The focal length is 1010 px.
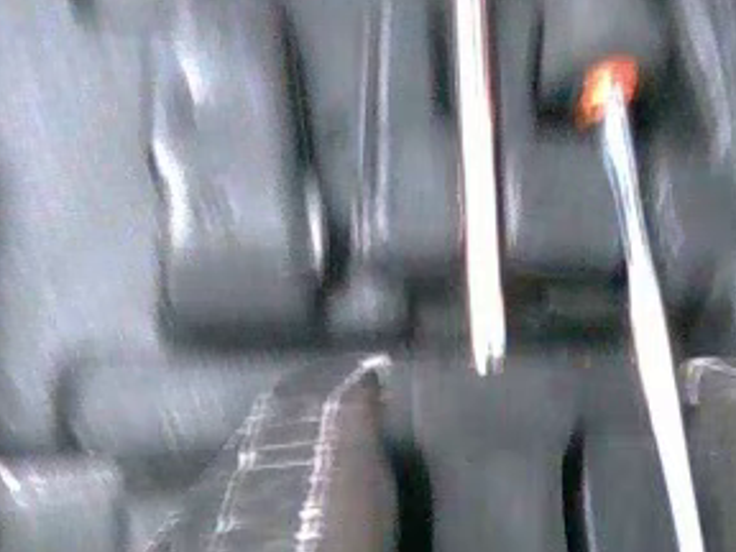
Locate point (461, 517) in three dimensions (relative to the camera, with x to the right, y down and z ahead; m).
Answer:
(0.010, 0.026, 0.106)

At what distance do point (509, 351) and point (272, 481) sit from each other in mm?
52

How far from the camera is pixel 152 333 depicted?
0.420 ft

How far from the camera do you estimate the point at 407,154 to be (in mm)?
133

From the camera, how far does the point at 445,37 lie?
14.3 cm

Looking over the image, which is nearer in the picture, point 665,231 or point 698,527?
point 698,527

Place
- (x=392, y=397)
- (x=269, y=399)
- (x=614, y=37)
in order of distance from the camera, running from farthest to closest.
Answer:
(x=614, y=37), (x=392, y=397), (x=269, y=399)

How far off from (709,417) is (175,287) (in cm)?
6.4

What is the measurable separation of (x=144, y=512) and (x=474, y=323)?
0.145 ft

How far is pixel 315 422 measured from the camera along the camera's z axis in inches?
3.28

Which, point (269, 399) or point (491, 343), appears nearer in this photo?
point (269, 399)

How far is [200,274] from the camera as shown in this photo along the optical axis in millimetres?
125

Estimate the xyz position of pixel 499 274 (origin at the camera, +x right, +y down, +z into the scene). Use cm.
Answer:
(1.7, 0.0, 12.6)

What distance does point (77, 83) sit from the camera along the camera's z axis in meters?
0.141

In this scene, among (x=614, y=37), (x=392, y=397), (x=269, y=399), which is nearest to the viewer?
(x=269, y=399)

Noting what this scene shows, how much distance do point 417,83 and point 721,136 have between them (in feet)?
0.137

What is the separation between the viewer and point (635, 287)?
0.405ft

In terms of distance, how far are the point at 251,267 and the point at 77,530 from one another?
0.037m

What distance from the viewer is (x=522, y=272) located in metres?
0.126

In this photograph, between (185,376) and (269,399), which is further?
(185,376)

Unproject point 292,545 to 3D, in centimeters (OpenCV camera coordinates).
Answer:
(-0.5, 1.7, 6.5)

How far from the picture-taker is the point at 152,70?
0.139 metres
